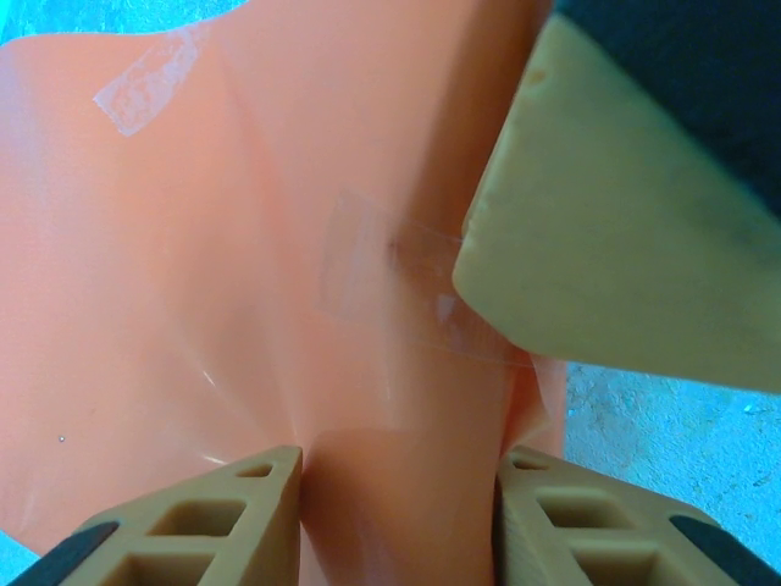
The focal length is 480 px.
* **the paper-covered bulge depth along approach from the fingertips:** 1.5 inches
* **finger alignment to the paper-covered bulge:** left 1.4 inches, then up 1.7 inches
